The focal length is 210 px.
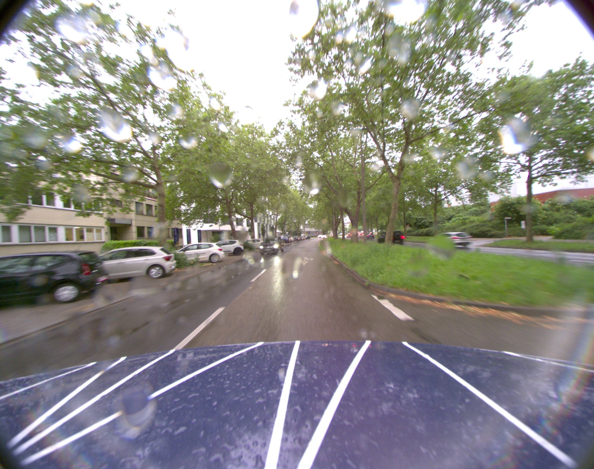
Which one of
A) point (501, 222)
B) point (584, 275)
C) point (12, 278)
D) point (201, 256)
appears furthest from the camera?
point (501, 222)

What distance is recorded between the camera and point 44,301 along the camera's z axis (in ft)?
18.6

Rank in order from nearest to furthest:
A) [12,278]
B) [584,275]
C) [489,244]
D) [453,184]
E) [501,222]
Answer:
[584,275]
[12,278]
[489,244]
[453,184]
[501,222]

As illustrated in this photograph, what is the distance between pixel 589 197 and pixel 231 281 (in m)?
45.4

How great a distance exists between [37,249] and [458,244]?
1332 inches

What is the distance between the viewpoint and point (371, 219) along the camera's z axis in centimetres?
7170

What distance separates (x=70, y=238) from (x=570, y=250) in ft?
134

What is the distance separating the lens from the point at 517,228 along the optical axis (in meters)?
26.6

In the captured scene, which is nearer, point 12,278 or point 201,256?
point 12,278

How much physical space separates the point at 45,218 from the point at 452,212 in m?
64.1

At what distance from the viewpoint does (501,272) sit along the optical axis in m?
6.18

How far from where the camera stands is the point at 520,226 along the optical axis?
27.0 m

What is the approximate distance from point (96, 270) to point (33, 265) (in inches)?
50.4

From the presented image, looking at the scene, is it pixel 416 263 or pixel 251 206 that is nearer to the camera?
pixel 416 263

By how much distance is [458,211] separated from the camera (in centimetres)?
4705

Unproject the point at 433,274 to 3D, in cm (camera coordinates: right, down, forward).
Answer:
(402, 113, 621)

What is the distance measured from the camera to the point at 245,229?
188 feet

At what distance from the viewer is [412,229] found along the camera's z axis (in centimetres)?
5820

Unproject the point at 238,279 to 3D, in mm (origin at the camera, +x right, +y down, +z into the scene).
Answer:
(-2449, 1755, 8509)

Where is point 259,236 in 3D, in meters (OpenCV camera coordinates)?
(-12.35, -0.20, 67.43)

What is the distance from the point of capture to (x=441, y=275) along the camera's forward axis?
20.6 ft

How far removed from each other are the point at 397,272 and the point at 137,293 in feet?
29.0

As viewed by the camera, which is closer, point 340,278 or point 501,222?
point 340,278
